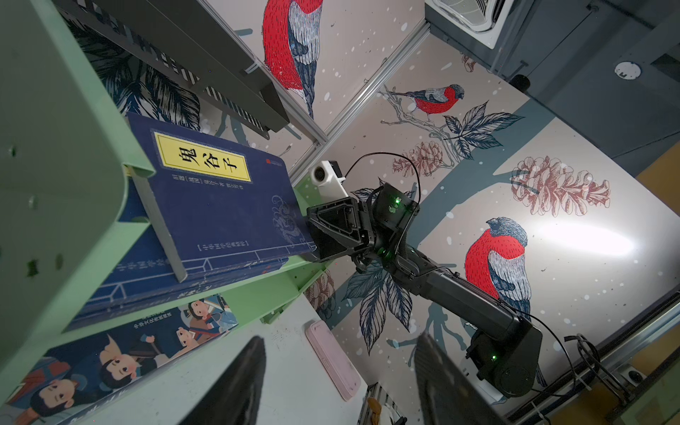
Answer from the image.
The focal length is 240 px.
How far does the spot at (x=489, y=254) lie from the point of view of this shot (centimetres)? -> It's roughly 72.7 cm from the lens.
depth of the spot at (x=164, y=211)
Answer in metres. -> It's roughly 0.169 m from the lens.
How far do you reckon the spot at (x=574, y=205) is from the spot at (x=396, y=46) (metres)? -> Roughly 0.721 m in a straight line.
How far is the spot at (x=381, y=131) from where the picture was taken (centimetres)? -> I'd say 87.1 cm.
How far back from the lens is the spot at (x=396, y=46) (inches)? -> Depth: 33.4 in.
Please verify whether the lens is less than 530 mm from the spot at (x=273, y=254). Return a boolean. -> True
